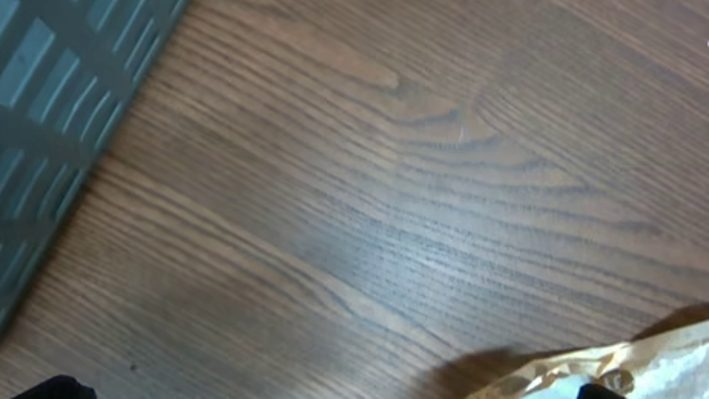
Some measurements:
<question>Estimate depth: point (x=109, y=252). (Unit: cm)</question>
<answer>The depth is 26.9 centimetres.</answer>
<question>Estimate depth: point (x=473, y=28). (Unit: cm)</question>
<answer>The depth is 31.1 centimetres.</answer>
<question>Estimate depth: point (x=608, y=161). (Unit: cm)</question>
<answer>The depth is 31.5 centimetres.</answer>
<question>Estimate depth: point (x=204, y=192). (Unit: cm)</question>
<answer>The depth is 27.9 centimetres.</answer>
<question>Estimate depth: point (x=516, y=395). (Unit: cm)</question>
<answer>The depth is 28.0 centimetres.</answer>
